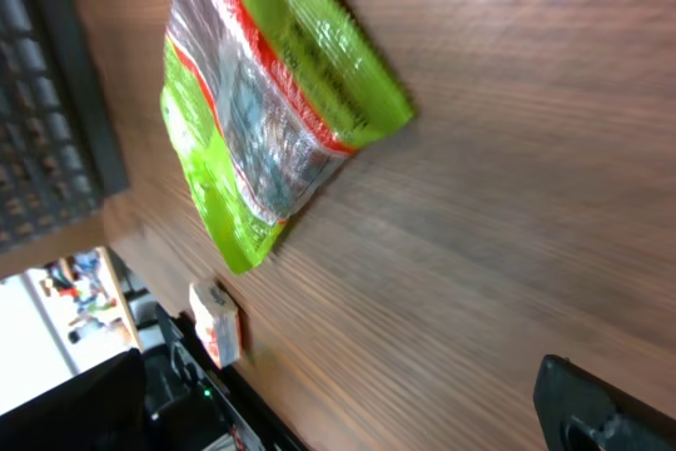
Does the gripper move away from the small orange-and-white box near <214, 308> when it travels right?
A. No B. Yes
B
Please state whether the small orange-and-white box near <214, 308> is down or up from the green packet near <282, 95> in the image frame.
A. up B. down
B
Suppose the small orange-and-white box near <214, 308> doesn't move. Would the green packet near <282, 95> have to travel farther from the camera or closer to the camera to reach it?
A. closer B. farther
B
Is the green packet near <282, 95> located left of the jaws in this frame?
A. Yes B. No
A
